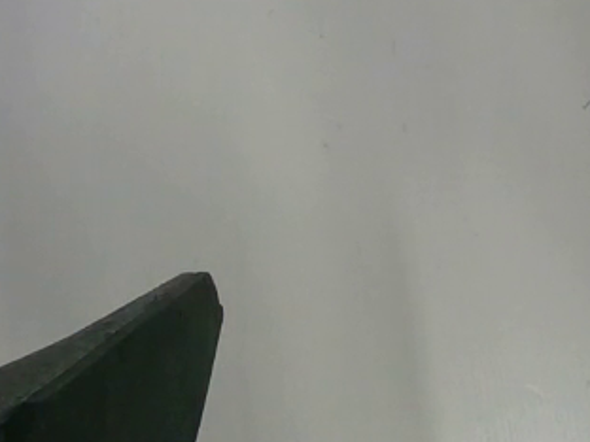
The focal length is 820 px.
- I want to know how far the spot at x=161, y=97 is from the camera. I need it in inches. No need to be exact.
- 14 in
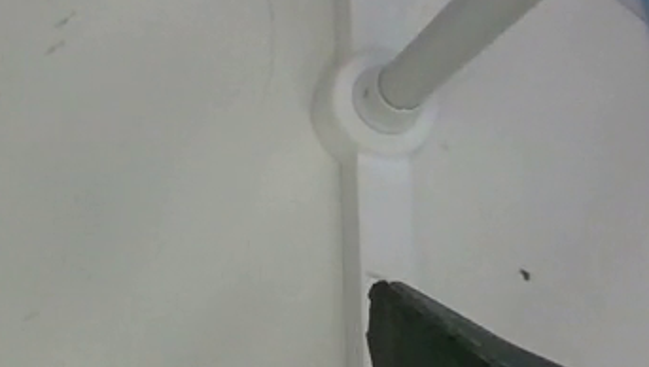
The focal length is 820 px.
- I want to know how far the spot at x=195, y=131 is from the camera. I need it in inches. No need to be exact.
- 16 in
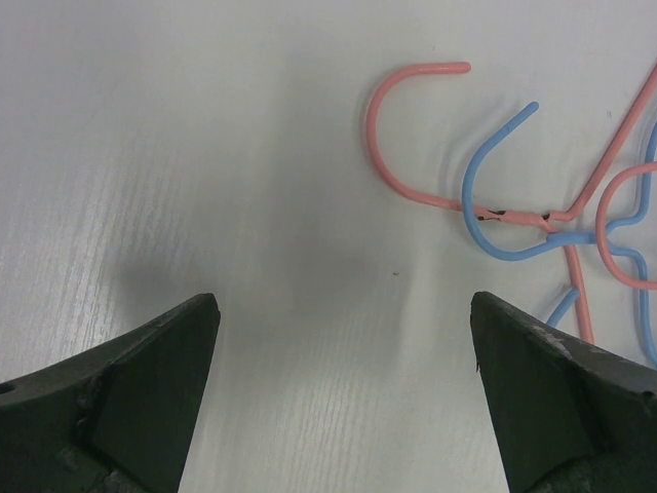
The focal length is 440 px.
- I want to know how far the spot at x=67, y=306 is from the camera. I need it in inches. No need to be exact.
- 6 in
